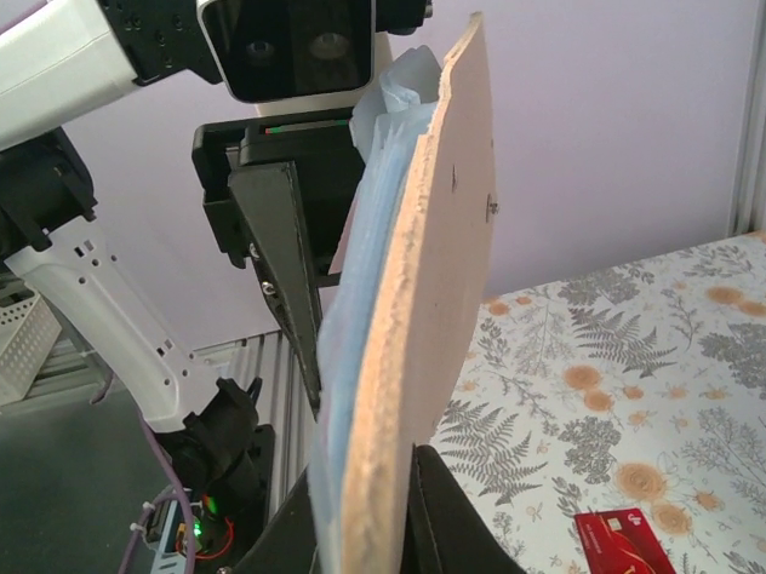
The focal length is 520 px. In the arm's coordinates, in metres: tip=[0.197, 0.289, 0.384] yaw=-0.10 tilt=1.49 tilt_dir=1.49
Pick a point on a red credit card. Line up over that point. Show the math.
Red credit card: at (624, 550)
Spot straight below the gripper: below the image
Gap right in the image ≈ 0.131 m
Gap up in the image ≈ 0.203 m
Image right, in the arm's axes = (cos(yaw), sin(yaw)) = (cos(-0.10), sin(-0.10)) = (0.995, -0.100)
Image up, in the arm's axes = (-sin(yaw), cos(yaw)) = (0.100, 0.995)
Move = gap right × image right + gap up × image up = 0.131 × (0.995, -0.100) + 0.203 × (0.100, 0.995) = (0.151, 0.189) m
New position = tip + move = (0.197, 0.289) + (0.151, 0.189) = (0.348, 0.478) m
Distance to move = √(0.151² + 0.189²) = 0.242 m
Lined up already (within 0.02 m)? 0.242 ≥ 0.02, so no
